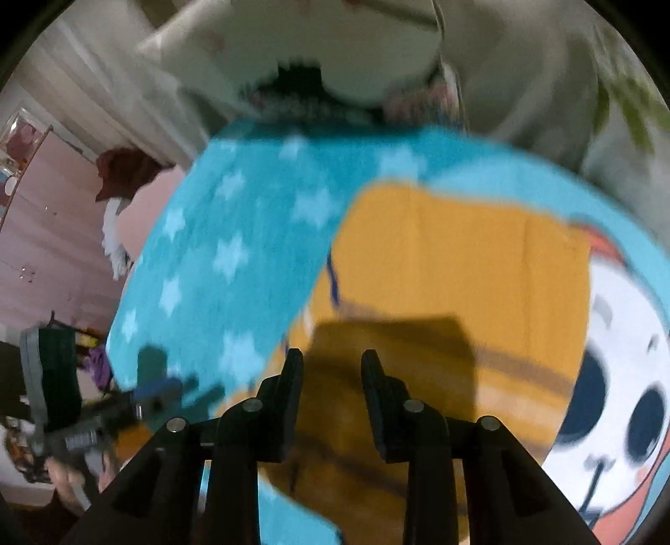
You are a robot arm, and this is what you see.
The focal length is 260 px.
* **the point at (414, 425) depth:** 0.07 m
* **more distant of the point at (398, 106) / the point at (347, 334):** the point at (398, 106)
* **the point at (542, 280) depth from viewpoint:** 0.13 m
